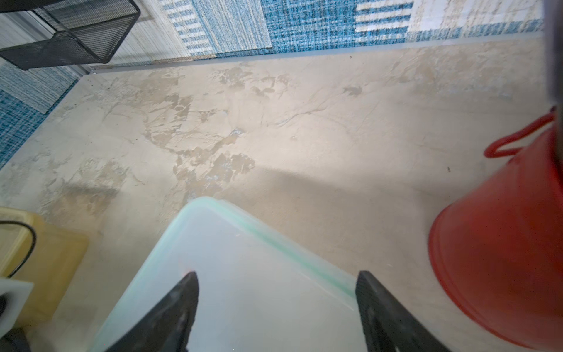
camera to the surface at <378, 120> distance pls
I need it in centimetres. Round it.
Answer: 22
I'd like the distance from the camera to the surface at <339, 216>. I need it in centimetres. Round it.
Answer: 19
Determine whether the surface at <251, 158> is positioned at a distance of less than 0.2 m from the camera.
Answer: No.
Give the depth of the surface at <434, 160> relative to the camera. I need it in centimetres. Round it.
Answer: 19
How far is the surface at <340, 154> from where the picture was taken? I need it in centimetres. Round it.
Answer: 22
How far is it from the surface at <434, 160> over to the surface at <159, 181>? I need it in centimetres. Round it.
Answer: 33
